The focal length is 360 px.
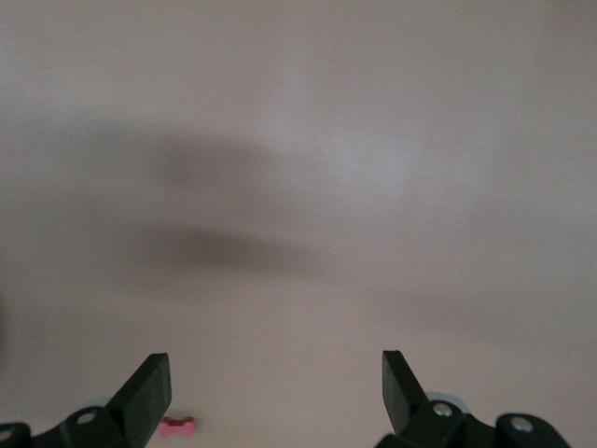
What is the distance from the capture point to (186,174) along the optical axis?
0.304m

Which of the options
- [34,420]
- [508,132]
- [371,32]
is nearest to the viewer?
[371,32]

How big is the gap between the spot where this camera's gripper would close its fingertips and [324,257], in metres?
0.165

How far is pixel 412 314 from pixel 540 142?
190 mm

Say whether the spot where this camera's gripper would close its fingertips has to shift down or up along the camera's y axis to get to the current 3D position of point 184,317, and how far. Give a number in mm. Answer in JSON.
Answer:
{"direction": "down", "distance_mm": 24}

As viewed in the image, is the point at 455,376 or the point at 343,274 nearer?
the point at 343,274

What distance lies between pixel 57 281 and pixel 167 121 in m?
0.171

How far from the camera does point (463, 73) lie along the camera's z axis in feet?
0.987

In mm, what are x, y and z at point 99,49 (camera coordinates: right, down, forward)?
(-159, -140, 283)

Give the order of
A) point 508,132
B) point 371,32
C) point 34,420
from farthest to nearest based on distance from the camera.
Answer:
point 34,420, point 508,132, point 371,32

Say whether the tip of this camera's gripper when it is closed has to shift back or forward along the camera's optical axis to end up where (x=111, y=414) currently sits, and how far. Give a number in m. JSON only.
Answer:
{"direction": "back", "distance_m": 0.055}

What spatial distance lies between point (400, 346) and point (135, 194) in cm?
27.7

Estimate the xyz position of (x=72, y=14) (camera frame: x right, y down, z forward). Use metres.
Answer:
(-0.177, -0.164, 0.278)

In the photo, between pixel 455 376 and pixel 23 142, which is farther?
pixel 455 376

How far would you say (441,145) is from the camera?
1.019ft

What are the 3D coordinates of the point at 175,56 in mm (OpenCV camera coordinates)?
(-100, -135, 287)

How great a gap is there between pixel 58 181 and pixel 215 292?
16.1cm

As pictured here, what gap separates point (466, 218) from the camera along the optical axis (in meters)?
0.323

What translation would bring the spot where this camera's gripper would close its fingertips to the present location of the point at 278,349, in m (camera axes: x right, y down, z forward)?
(-0.010, 0.056, 0.173)

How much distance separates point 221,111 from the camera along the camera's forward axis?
0.971 feet

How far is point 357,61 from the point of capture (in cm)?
29.5

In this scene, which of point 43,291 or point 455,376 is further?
point 455,376

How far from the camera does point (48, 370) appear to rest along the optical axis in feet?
1.076

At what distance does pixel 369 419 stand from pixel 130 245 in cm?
28.2

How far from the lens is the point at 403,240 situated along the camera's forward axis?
324 mm

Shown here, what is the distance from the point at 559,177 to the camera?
0.321 metres

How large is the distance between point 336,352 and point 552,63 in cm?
31.6
